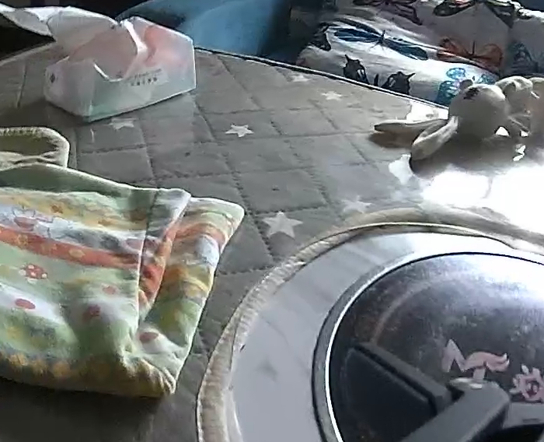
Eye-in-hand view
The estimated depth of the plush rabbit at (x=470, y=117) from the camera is forty-nine centimetres.
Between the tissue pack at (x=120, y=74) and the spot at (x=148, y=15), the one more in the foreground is the tissue pack at (x=120, y=74).
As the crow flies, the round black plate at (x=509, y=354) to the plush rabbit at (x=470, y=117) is twenty-seven centimetres.
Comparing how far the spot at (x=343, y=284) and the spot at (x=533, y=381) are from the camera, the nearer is the spot at (x=533, y=381).
